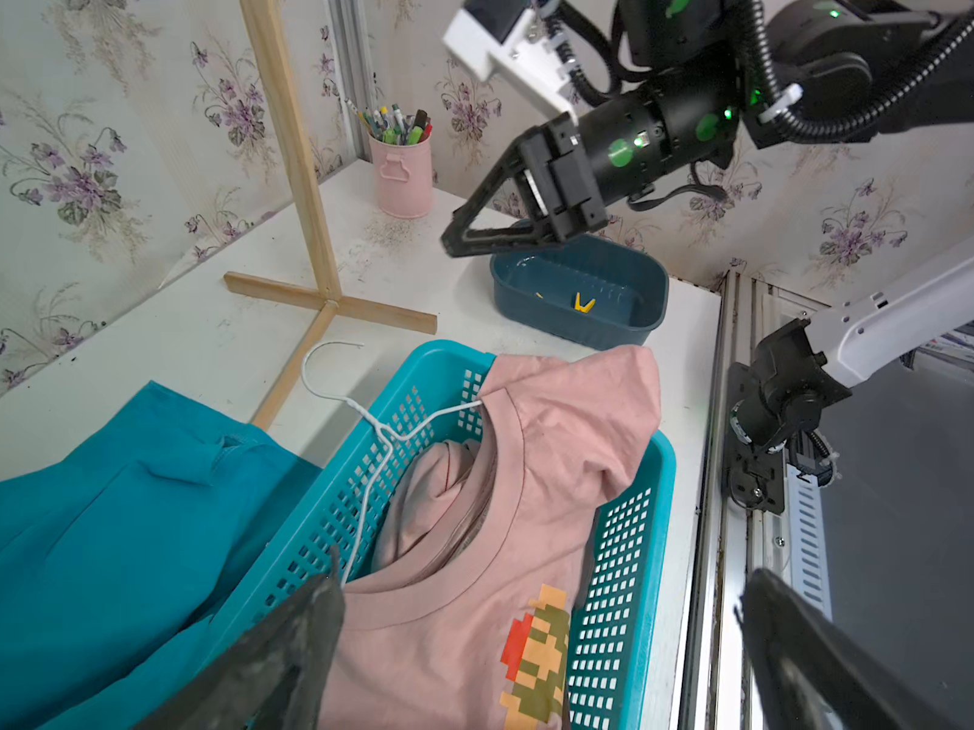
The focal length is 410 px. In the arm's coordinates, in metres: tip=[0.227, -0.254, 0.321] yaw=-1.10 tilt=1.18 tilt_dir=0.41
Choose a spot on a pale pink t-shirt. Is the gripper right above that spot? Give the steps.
Pale pink t-shirt: pixel (450, 655)
Spot straight below the gripper: (497, 685)
Error right in the picture ≈ -0.035 m
Error up in the picture ≈ 0.017 m
Picture right, in the arm's axes = (cos(yaw), sin(yaw)) = (cos(-1.10), sin(-1.10)) = (0.454, -0.891)
Picture up, in the arm's axes = (-sin(yaw), cos(yaw)) = (0.891, 0.454)
Move = error right × picture right + error up × picture up = -0.035 × (0.454, -0.891) + 0.017 × (0.891, 0.454) = (-0.001, 0.039) m
Goal = tip + move = (0.227, -0.254) + (-0.001, 0.039) = (0.226, -0.215) m
Length of the move = √((-0.001)² + 0.039²) = 0.039 m
Lined up (within 0.02 m)? 0.039 ≥ 0.02, so no
